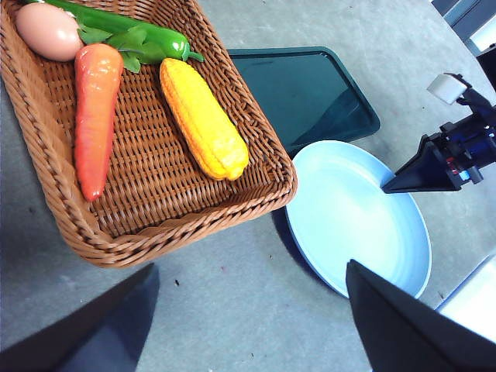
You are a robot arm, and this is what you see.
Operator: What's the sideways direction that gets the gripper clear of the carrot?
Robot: Right.
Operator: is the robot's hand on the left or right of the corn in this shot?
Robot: Right.
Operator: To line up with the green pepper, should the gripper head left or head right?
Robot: Left.
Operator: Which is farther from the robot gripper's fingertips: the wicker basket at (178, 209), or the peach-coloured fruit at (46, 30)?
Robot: The peach-coloured fruit.
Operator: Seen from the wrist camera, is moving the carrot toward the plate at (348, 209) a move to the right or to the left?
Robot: Right.
